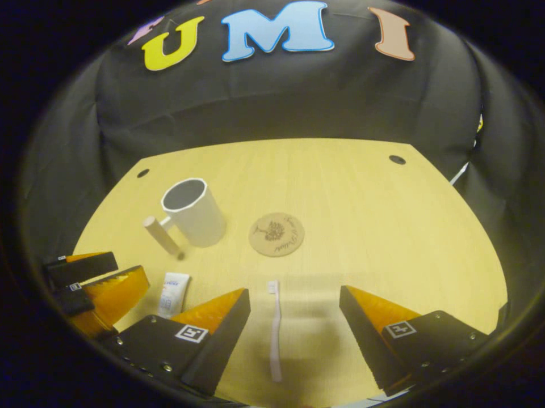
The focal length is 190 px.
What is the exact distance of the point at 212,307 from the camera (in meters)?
0.103

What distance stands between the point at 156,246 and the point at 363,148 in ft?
1.849

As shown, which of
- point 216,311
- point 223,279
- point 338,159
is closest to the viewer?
point 216,311

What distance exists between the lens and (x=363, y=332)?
78 millimetres

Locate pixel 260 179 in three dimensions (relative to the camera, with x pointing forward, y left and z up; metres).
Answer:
(0.398, 0.025, 0.059)

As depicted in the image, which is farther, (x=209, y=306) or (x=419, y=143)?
(x=419, y=143)

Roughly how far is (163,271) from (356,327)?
305 mm

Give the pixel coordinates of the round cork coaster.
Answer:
(276,234)

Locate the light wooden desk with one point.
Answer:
(384, 227)

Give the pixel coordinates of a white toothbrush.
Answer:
(273, 328)

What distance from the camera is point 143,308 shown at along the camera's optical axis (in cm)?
20.1

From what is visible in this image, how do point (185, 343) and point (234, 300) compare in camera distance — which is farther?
point (234, 300)

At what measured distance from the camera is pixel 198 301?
8.45 inches

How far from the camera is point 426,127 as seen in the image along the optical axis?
46.9 centimetres

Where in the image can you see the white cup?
(193,212)

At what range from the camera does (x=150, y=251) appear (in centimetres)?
30.7

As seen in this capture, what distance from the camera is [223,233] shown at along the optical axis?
0.994 feet

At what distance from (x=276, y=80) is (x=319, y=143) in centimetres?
25.0

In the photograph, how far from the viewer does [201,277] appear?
25.0 cm

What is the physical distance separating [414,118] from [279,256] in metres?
0.703

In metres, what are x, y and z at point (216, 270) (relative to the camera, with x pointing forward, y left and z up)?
(0.258, 0.087, -0.111)
